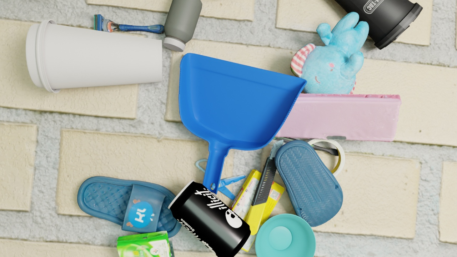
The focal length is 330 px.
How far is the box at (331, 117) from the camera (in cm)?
63.7
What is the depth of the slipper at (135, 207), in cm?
64.0
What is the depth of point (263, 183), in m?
0.638
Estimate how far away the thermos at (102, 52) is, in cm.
61.7
